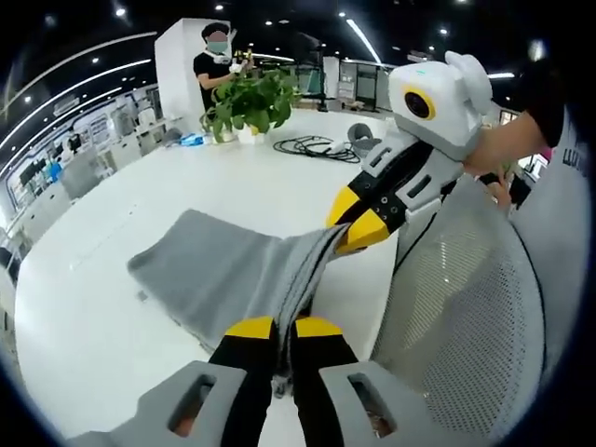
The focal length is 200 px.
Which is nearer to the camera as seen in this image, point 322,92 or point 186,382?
point 186,382

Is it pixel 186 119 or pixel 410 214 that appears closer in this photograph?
pixel 410 214

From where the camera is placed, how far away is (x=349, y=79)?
452.8 cm

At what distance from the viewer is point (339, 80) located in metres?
4.675

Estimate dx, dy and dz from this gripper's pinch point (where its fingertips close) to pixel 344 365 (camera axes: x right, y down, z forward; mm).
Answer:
(22, -1, -68)

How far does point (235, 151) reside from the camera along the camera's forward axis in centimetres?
68.3

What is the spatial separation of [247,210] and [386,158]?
0.293m

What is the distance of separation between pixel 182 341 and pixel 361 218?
0.248 m

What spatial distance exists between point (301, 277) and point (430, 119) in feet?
0.484

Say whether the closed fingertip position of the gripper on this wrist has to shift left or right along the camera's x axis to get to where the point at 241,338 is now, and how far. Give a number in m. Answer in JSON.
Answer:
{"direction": "left", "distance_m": 0.021}

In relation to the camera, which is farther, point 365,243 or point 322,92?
point 322,92

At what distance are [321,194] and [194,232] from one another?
280mm

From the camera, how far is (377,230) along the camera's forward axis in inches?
5.62

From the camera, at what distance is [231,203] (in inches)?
16.32

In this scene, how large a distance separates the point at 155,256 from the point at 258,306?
0.205m

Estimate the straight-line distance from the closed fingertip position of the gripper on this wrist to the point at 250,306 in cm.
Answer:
11.5

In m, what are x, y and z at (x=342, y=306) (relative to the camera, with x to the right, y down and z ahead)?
(0.066, 0.102, 0.235)

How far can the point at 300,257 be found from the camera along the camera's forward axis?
142 millimetres

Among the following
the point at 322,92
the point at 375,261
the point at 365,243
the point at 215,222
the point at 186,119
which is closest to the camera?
the point at 365,243

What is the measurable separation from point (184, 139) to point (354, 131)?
80.7 cm

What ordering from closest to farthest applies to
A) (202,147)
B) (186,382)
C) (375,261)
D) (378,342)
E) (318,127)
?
1. (186,382)
2. (378,342)
3. (375,261)
4. (202,147)
5. (318,127)

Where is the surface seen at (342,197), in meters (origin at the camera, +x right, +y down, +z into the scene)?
(0.046, -0.027, 0.173)

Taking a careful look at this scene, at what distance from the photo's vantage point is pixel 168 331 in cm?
19.7

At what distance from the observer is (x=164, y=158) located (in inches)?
28.14

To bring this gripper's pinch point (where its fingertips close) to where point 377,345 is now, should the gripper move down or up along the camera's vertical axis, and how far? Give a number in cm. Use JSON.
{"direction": "down", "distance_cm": 9.1}

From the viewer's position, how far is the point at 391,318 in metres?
0.215

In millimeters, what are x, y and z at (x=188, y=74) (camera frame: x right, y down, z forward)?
(-1544, -2303, 2014)
